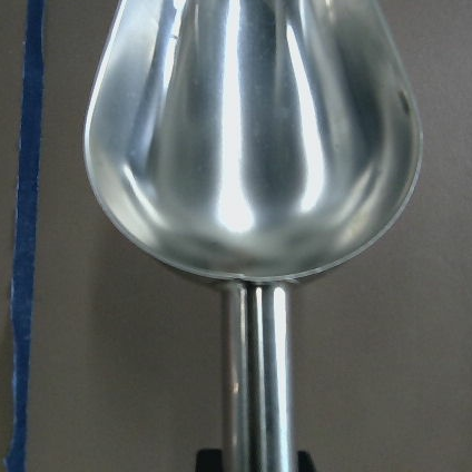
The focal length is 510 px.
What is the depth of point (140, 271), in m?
0.24
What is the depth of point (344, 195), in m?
0.16
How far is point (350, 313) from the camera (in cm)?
24.6
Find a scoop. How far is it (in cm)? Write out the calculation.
Pixel: (252, 140)
Endpoints: (100, 204), (405, 204)
Apparent span = 405 − 100 = 305 px
Actual span ≈ 9.4 cm
Distance from the camera = focal length × actual span / apparent span = 510 × 9.4 / 305 = 15.7 cm
